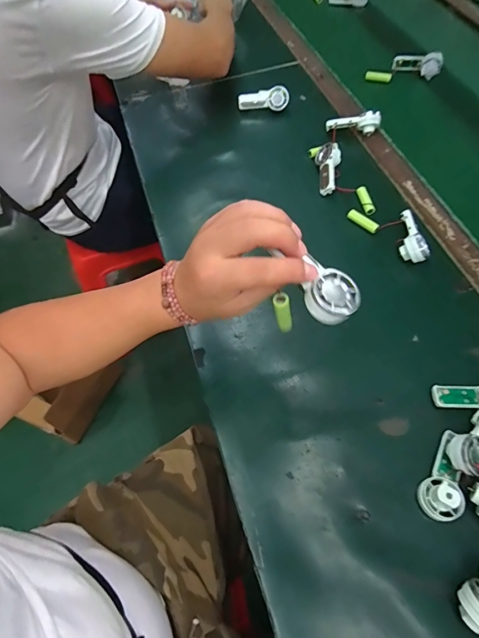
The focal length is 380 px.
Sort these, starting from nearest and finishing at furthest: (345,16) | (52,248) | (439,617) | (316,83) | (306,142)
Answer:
(439,617) < (306,142) < (316,83) < (345,16) < (52,248)

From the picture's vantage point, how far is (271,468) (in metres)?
0.42

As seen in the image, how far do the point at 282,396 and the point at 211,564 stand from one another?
246 millimetres

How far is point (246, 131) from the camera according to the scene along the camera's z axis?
2.351 feet

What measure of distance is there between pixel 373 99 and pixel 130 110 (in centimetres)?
49.8

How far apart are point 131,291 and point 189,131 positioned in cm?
47.8

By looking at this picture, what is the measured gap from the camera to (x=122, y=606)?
1.249 ft

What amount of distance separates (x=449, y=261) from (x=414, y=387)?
21.0 cm

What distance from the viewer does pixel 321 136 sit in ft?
2.26

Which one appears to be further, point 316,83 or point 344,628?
point 316,83

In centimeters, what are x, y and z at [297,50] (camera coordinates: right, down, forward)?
(12.7, -59.1, 82.8)

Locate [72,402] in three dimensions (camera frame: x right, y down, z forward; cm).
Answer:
(-46.1, 23.0, 103.6)

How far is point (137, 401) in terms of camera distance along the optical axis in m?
1.22

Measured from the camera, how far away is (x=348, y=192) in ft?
1.99

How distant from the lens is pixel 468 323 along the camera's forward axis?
50.3cm

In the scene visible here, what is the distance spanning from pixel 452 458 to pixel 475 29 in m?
1.04

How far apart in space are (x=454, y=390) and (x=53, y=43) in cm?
68.1

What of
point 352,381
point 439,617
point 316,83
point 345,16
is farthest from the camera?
point 345,16

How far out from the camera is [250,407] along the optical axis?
1.513 ft

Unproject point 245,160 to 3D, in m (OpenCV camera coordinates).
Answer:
(0.012, -0.292, 0.691)

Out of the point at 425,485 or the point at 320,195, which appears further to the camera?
the point at 320,195

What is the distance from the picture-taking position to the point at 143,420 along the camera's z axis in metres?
1.21

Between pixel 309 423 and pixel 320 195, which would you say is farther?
pixel 320 195
